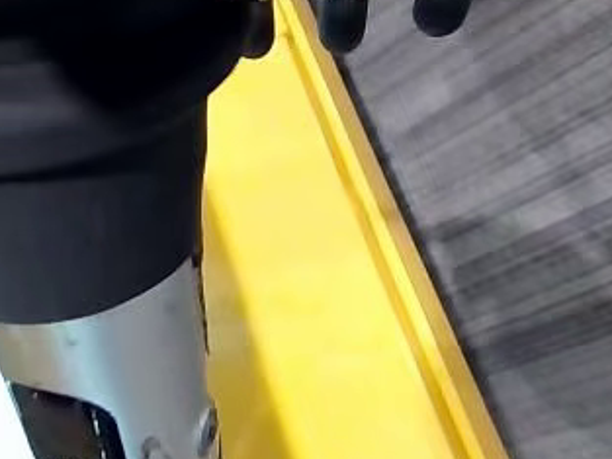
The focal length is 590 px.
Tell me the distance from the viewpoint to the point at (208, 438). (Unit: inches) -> About 3.0 in
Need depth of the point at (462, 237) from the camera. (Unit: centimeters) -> About 64.4 cm
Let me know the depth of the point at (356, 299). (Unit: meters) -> About 0.450 m
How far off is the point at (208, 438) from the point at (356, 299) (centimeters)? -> About 37.9 cm
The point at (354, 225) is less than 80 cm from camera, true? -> Yep
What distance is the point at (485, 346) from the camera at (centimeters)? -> About 62.9 cm
